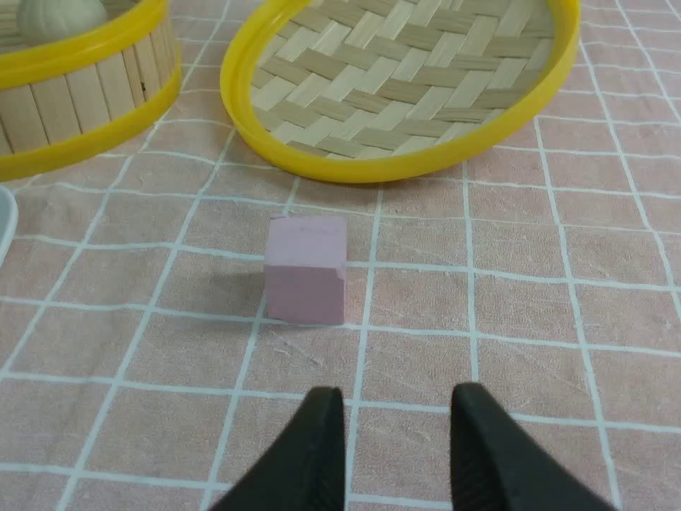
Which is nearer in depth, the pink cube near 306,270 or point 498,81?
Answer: the pink cube near 306,270
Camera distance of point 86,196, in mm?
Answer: 354 mm
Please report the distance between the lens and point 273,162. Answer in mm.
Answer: 373 mm
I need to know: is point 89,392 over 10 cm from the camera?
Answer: yes
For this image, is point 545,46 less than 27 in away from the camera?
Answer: yes
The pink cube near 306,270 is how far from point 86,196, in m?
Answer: 0.156 m
